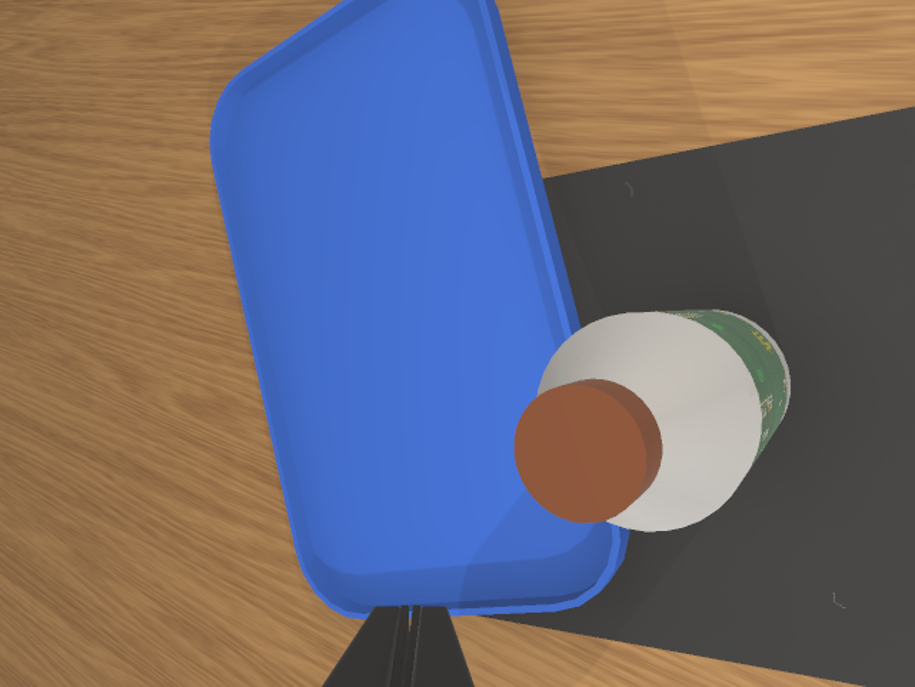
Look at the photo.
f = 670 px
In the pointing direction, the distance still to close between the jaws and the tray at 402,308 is 0.229 m.
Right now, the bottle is 0.072 m from the gripper tips.
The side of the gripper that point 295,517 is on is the left.
